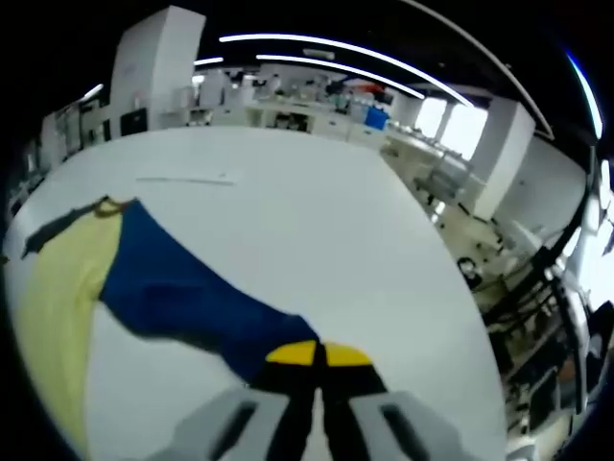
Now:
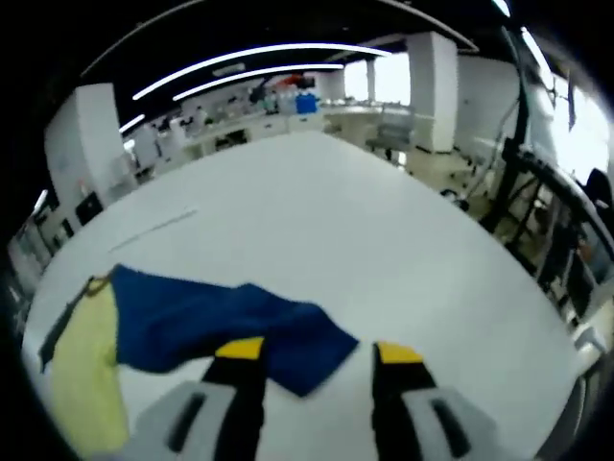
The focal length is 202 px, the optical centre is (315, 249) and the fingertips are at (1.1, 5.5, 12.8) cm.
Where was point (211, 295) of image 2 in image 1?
[212, 285]
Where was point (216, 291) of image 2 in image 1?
[219, 284]
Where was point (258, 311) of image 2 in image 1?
[249, 323]
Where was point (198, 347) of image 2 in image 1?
[182, 331]
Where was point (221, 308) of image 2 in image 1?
[218, 305]
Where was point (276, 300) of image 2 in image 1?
[269, 313]
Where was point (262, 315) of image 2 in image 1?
[251, 327]
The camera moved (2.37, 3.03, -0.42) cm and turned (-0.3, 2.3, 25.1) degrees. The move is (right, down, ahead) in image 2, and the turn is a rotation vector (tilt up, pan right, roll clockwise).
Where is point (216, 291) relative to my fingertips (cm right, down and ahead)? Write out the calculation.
Match in image 1: (219, 284)
Lens distortion: small
Without the rotation = (219, 284) rotated by (0.3, -2.3, -25.1) degrees = (234, 323)
Disparity in y = 323 - 291 = 32 px
Pixels from centre = 323 - 249 = 74 px
Depth = (focal length * move down - pixels from centre * move ahead) / disparity = (202 * 3.03 - 74 * (-0.42)) / 32 = (612.06 - (-31.08)) / 32 = 643.14 / 32 = 20.1 cm
Right of the camera: about -10.9 cm
Down from the camera: about 4.6 cm
Offset = (right, down, depth) - fingertips = (-10.9, 4.6, 20.1) - (1.1, 5.5, 12.8) = (-12.0, -0.9, 7.3) cm
Between the fingers? no
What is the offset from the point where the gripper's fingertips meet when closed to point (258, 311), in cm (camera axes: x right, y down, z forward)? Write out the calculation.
Match in image 1: (249, 323)
Lens distortion: too large to triangulate
Estimated depth: about 17.2 cm
Right of the camera: about -5.1 cm
Down from the camera: about 5.6 cm
Offset = (right, down, depth) - fingertips = (-5.1, 5.6, 17.2) - (1.1, 5.5, 12.8) = (-6.2, 0.1, 4.4) cm
Between the fingers? no
